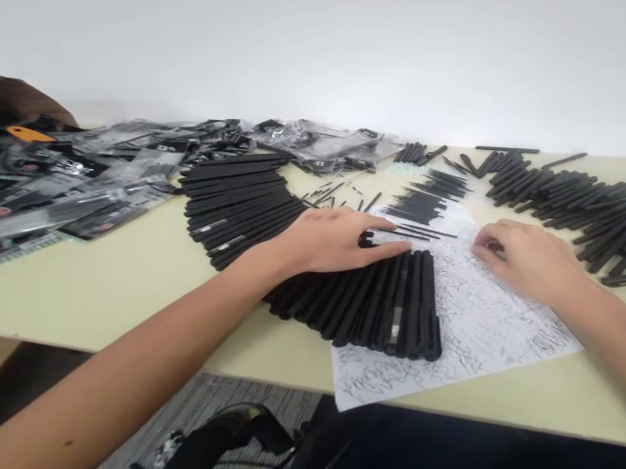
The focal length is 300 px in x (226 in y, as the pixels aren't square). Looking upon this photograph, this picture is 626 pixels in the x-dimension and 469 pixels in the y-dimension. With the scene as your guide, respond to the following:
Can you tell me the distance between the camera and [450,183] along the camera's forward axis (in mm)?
462

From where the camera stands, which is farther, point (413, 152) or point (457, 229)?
point (413, 152)

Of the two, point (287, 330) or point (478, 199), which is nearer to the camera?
point (287, 330)

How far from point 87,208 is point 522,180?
672 mm

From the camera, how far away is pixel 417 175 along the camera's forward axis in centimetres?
49.8

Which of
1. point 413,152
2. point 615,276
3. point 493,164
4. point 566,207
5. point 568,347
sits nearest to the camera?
point 568,347

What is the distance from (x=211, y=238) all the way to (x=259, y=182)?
16.2 cm

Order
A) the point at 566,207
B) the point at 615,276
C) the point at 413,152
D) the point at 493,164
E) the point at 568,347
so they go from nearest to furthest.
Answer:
the point at 568,347, the point at 615,276, the point at 566,207, the point at 493,164, the point at 413,152

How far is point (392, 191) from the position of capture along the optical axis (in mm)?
469

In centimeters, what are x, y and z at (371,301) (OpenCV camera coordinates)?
(5.6, 8.4, 29.6)

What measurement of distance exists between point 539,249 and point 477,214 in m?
0.165

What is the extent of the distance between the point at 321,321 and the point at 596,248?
0.330 m

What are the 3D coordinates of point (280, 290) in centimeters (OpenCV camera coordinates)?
(-2.8, 7.3, 33.9)

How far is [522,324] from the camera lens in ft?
0.843

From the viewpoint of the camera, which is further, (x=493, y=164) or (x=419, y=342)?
(x=493, y=164)

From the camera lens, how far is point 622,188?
35.3cm

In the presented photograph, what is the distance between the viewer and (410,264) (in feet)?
1.053

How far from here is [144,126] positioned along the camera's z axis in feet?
2.500

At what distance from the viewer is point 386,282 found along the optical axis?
31.1 cm

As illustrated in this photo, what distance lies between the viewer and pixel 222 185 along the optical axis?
532 millimetres

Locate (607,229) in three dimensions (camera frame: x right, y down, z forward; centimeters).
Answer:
(37.5, 0.2, 30.0)

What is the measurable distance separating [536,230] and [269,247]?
262 millimetres

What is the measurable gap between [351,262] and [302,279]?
0.227 feet
